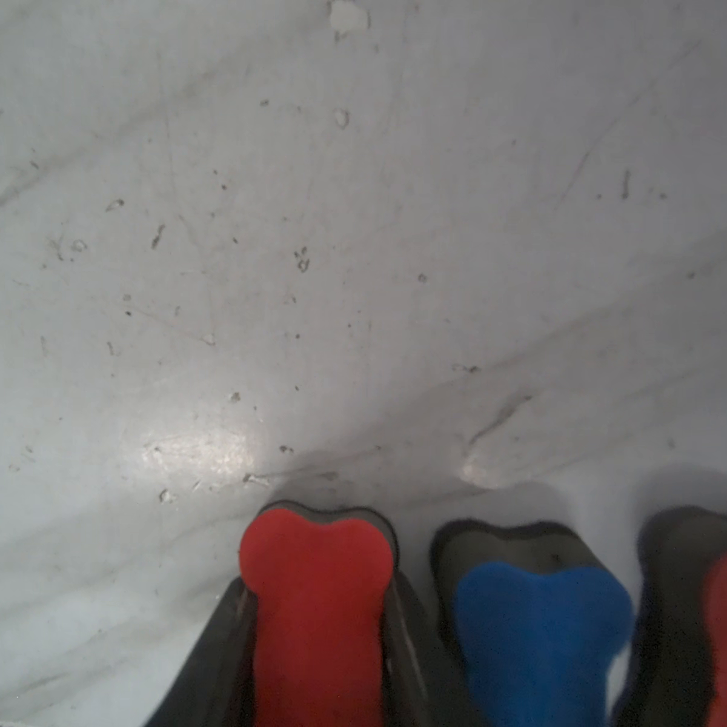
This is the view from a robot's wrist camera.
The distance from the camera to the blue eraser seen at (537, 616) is 3.3 inches.
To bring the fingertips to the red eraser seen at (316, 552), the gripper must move 0.0 inches left, 0.6 inches up and 0.1 inches back.
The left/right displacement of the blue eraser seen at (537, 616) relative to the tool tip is 1.7 inches right.
